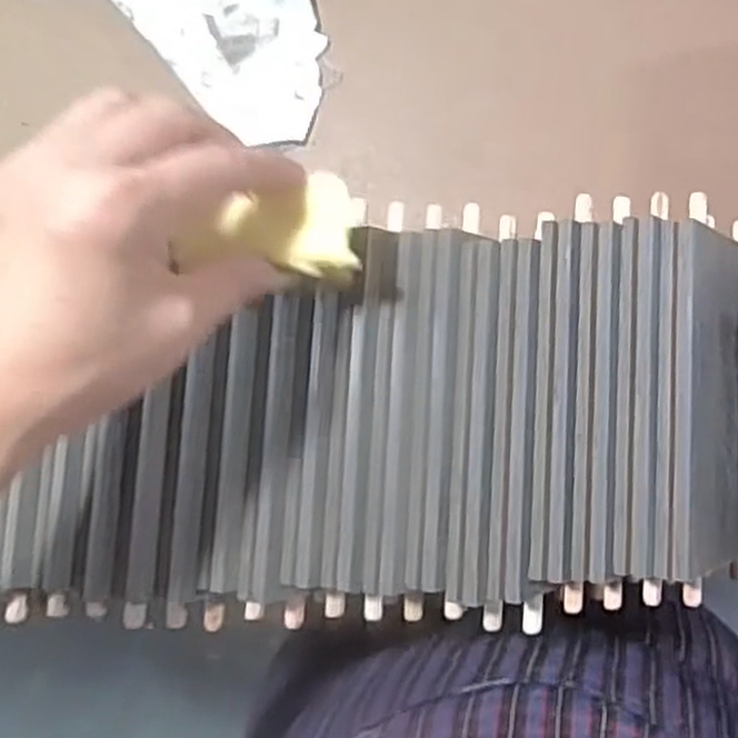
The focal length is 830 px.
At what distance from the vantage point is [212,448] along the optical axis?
385 mm

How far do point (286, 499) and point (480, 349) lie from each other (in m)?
0.103

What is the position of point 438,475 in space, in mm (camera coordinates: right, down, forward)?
(33, 44, 359)

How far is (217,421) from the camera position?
0.384m

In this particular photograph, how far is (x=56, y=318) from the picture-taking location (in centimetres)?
27.6

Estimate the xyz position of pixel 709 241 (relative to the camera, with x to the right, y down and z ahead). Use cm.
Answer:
(15.4, -5.7, 34.7)

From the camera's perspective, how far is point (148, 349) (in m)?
0.294

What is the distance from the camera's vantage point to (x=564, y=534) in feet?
1.138

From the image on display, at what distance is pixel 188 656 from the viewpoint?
4.967 feet

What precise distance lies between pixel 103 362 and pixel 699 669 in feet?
1.162

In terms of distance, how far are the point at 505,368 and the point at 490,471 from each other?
0.044m

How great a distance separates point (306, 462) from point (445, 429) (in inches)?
2.39

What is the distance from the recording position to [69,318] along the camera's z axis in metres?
0.277

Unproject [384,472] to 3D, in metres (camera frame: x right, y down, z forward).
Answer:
(0.011, 0.043, 0.365)

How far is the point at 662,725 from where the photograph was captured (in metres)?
0.372

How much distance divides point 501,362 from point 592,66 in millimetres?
198

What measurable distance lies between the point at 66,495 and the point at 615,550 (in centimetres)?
23.2

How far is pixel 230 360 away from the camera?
381mm
